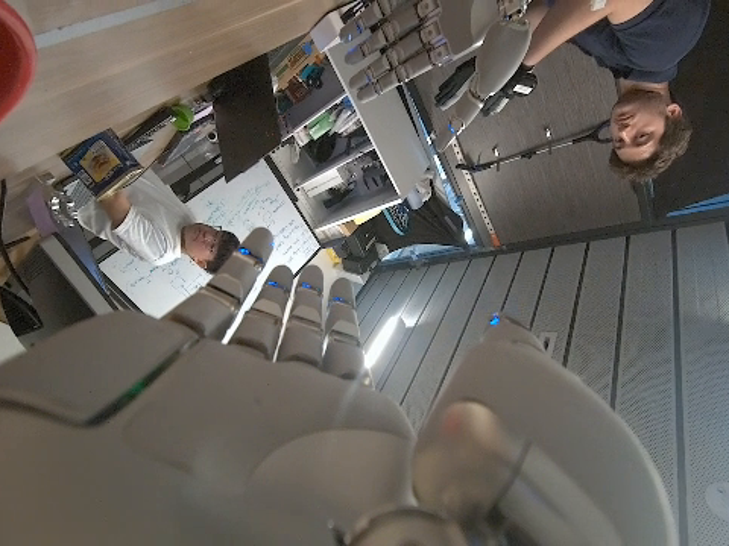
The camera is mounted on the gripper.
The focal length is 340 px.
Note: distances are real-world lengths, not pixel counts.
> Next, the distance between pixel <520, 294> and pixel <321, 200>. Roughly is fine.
About 123 cm
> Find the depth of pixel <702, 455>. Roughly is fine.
About 94 cm
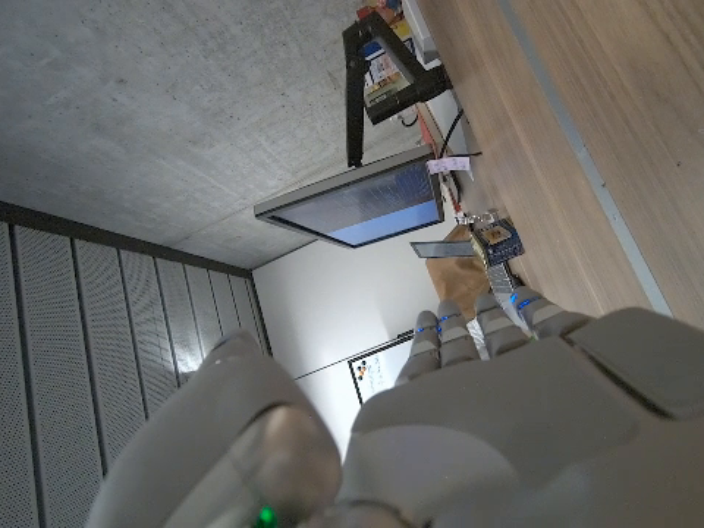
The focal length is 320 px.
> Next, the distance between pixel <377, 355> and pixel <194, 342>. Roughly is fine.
About 107 cm
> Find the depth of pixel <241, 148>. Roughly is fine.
About 150 cm
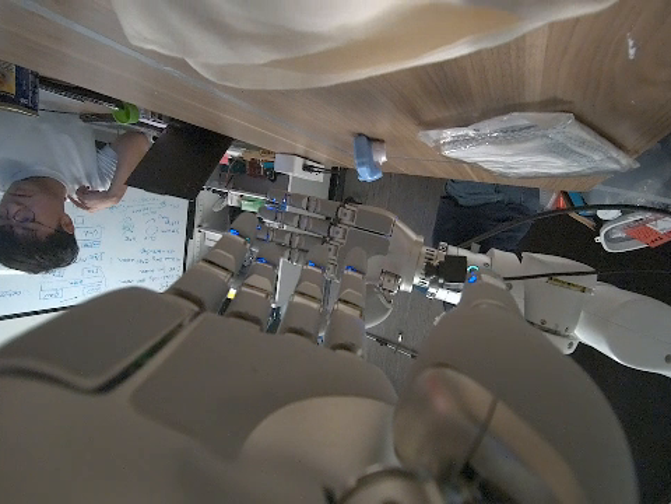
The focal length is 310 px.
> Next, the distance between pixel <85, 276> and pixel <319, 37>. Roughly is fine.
About 182 cm
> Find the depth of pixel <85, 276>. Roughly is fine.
About 153 cm
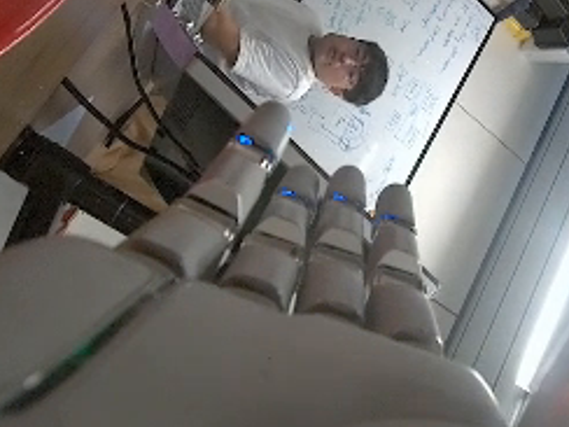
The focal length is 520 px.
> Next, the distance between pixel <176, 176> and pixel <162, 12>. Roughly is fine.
About 29 cm
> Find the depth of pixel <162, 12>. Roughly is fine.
About 59 cm
